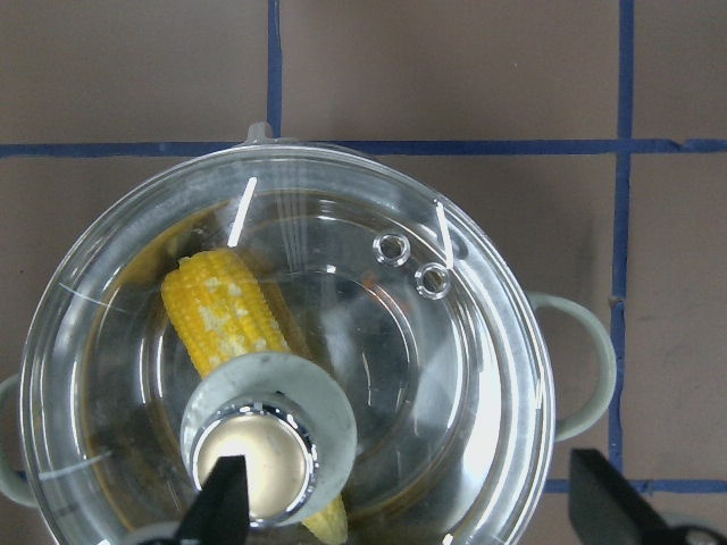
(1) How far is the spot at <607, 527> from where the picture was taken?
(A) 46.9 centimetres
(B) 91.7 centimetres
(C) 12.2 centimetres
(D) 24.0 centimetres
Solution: C
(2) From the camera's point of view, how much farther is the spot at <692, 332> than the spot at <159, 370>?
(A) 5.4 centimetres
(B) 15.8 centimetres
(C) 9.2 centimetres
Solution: A
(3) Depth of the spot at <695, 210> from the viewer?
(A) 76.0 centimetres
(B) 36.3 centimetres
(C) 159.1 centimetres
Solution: B
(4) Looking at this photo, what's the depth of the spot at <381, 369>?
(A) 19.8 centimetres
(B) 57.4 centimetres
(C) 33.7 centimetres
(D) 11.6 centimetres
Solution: C
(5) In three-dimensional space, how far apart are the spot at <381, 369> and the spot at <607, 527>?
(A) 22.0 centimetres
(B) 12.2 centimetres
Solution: A
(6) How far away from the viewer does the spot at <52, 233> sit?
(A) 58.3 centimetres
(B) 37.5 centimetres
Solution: B
